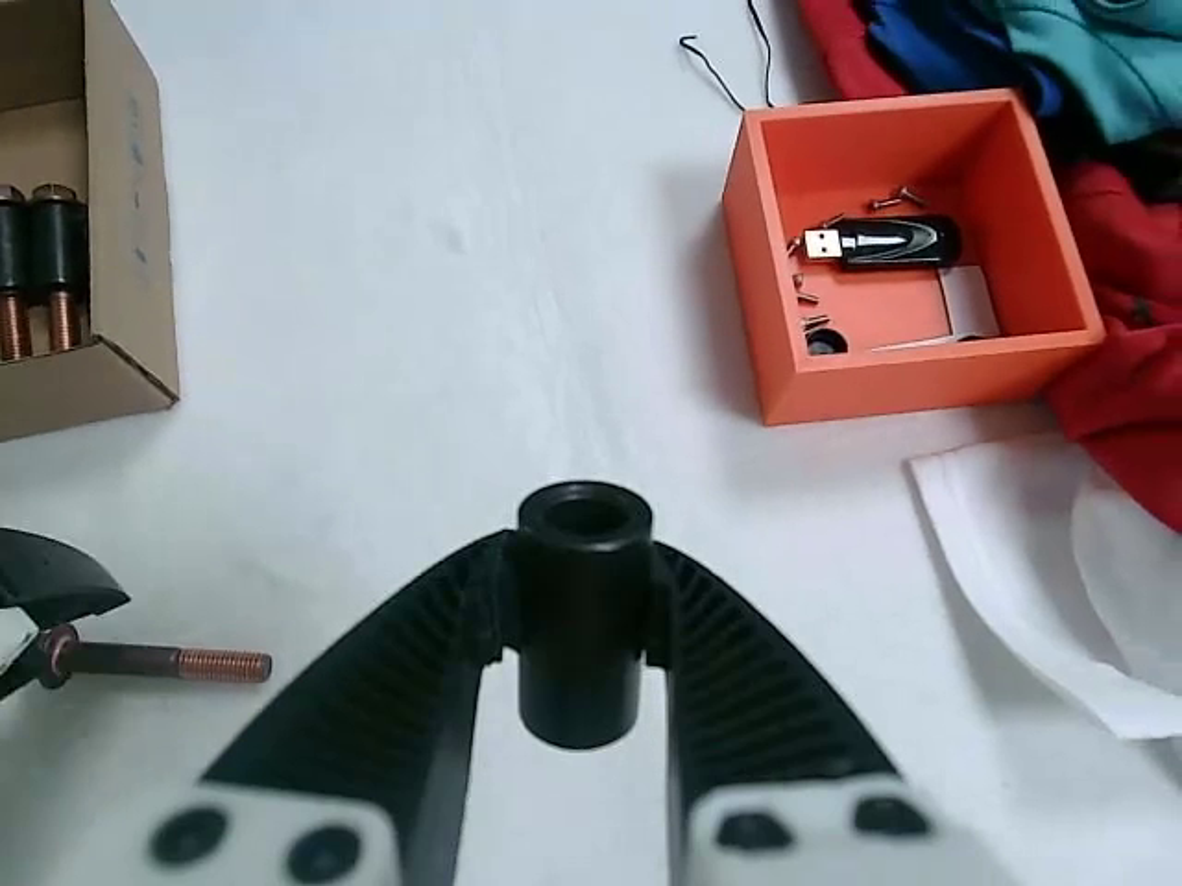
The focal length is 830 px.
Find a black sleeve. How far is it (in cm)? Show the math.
Location: (580, 637)
Edge pixels: (583, 748), (589, 482)
Apparent size = √((589 - 583)² + (748 - 482)²) = 266 px
Actual size ≈ 4.3 cm
Depth = focal length × actual size / apparent size = 830 × 4.3 / 266 = 13.4 cm
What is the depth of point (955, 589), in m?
0.286
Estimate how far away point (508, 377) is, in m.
0.310
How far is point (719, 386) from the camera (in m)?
0.310
